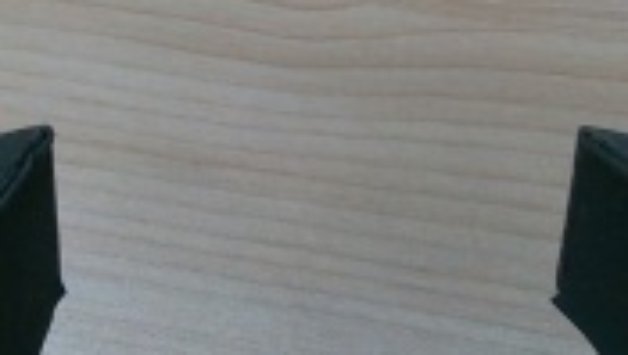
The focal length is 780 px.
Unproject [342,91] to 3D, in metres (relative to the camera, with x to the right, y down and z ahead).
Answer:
(0.006, -0.020, 0.178)

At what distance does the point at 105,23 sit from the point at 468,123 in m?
0.090

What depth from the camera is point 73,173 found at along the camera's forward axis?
0.164 m

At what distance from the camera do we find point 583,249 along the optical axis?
98 millimetres

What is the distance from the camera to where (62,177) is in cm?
16.4

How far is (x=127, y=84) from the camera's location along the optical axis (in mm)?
177

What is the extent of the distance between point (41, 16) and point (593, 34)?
134 millimetres

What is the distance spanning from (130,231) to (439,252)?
0.204 feet

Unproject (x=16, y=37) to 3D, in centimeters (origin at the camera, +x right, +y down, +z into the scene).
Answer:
(-7.3, -3.4, 18.4)

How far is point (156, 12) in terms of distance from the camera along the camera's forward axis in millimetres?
189

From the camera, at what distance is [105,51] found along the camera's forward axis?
7.16 inches

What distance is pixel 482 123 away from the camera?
175mm

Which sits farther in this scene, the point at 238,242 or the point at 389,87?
the point at 389,87

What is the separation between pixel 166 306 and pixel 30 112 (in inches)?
2.28

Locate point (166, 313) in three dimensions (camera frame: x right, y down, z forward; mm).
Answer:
(-28, 26, 149)

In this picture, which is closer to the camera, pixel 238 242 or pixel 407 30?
pixel 238 242

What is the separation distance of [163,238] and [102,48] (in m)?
0.054

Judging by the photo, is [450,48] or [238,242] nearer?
[238,242]

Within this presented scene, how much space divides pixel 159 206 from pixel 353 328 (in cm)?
4.7

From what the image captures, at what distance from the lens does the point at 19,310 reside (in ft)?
0.268

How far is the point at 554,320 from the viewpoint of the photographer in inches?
5.98
